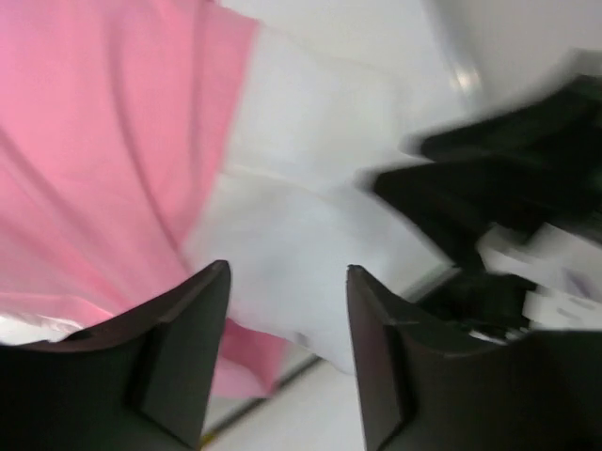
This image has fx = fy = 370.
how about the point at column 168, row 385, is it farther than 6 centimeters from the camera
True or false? True.
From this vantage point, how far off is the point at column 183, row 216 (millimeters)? 405 millimeters.
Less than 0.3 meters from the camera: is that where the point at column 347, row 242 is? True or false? False.
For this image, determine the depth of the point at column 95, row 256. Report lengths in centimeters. 37.0 centimeters.
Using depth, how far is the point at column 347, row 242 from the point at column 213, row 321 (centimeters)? 38.2 centimeters.
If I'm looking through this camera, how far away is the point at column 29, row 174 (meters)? 0.346 meters.
